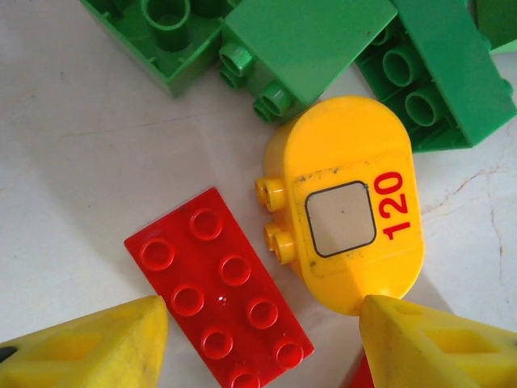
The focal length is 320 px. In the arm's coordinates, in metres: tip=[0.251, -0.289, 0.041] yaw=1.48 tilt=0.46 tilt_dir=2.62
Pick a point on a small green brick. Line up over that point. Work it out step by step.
Small green brick: pixel (428, 66)
Spot straight below the gripper: (261, 306)
Error right in the image ~ 0.049 m
Error up in the image ~ 0.071 m
Image right, in the arm's axes = (cos(yaw), sin(yaw)) = (cos(1.48), sin(1.48)) = (0.091, 0.996)
Image up, in the arm's axes = (-sin(yaw), cos(yaw)) = (-0.996, 0.091)
Move = error right * image right + error up * image up = 0.049 * (0.091, 0.996) + 0.071 * (-0.996, 0.091) = (-0.066, 0.055) m
Target = tip + move = (0.251, -0.289) + (-0.066, 0.055) = (0.185, -0.234) m
Length of the move = sqrt((-0.066)**2 + 0.055**2) = 0.086 m
Already lined up (within 0.02 m)? 0.086 >= 0.02, so no
